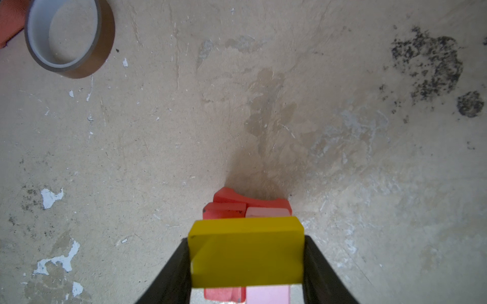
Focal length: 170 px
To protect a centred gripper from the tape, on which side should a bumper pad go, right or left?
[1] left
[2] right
1

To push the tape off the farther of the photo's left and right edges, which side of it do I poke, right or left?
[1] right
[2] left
2

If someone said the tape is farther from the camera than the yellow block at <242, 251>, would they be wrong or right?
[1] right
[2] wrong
1

